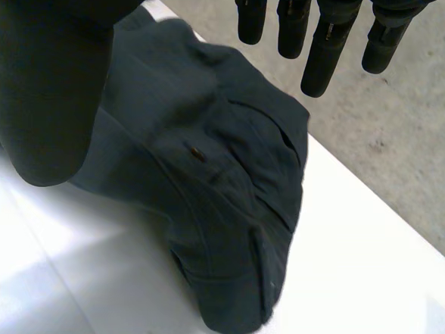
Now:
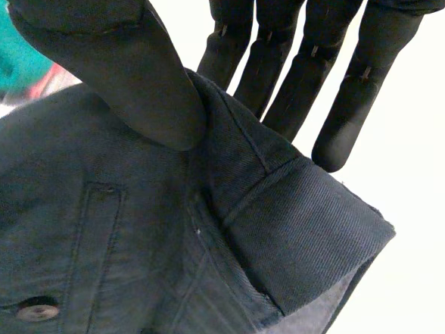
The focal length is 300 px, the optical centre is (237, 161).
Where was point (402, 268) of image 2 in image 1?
out of view
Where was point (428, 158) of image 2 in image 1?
out of view
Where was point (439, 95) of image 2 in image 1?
out of view
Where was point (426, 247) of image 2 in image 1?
out of view
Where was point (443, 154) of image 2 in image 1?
out of view
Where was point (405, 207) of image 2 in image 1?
out of view
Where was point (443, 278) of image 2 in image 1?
out of view
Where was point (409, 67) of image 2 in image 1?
out of view
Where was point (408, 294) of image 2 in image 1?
out of view
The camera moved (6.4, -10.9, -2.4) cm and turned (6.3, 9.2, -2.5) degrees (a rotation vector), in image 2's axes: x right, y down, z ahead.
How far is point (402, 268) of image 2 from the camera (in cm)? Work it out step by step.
Match in image 1: out of view, so can't triangulate
Estimated depth ≈ 53.8 cm
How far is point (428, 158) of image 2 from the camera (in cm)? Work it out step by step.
Match in image 1: out of view, so can't triangulate
Estimated depth ≈ 51.6 cm
